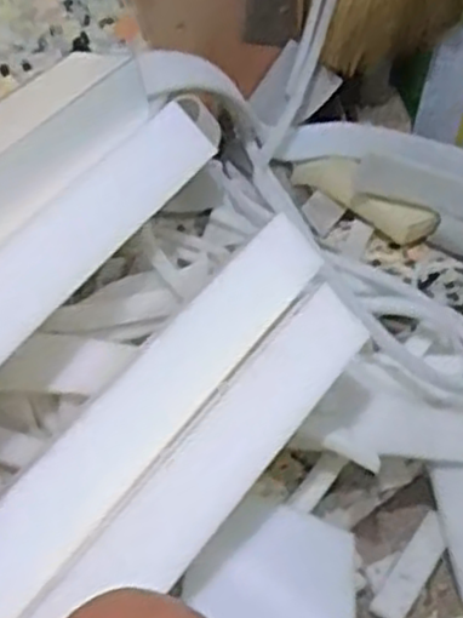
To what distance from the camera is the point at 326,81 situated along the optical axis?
1273mm

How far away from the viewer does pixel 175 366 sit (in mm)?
752

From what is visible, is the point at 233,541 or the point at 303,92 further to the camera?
the point at 303,92

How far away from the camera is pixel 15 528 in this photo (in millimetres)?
678

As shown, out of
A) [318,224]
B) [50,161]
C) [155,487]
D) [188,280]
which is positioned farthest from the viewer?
[318,224]

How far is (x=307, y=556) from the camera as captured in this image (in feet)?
2.625

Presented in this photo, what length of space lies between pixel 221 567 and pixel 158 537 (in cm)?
8.1

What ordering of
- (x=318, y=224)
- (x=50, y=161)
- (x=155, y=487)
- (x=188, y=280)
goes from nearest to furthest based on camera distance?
(x=155, y=487), (x=50, y=161), (x=188, y=280), (x=318, y=224)

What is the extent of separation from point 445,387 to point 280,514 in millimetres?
277

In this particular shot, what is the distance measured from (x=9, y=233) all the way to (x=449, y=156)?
74.9cm

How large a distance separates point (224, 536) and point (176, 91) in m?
0.513

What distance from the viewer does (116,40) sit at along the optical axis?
1045 millimetres

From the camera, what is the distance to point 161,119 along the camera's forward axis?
0.907 metres

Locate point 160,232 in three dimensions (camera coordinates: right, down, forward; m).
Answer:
(-0.075, -0.082, 0.970)

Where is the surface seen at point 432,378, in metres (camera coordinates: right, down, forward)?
(0.225, 0.078, 0.993)

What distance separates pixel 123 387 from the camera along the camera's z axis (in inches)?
29.03

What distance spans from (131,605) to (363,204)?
2.845 feet

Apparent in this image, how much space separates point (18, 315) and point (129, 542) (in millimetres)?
204

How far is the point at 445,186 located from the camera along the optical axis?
126.4cm

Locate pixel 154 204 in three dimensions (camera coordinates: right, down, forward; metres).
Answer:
(-0.073, -0.100, 0.874)

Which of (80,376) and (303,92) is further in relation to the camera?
(303,92)

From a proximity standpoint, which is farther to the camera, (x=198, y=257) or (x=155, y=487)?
(x=198, y=257)

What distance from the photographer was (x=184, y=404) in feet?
2.439
